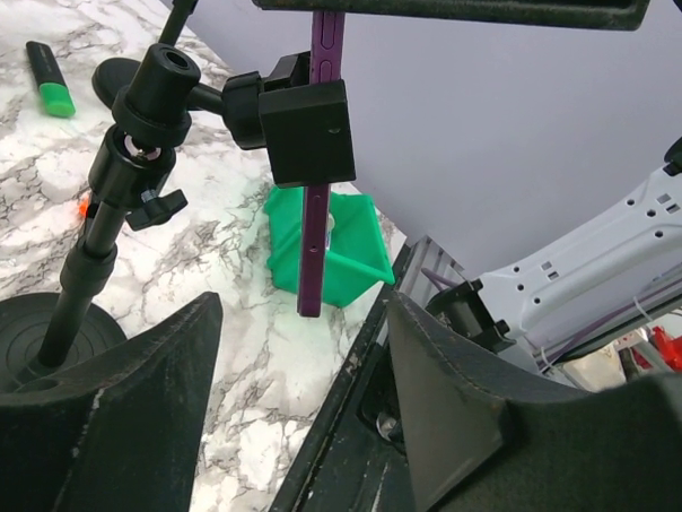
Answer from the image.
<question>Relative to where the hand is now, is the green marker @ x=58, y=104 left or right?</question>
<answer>left</answer>
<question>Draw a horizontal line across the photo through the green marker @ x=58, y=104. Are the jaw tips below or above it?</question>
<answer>below</answer>
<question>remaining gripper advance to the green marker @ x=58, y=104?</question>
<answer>around 30.7 cm</answer>
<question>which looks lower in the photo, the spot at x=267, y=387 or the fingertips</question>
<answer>the spot at x=267, y=387</answer>
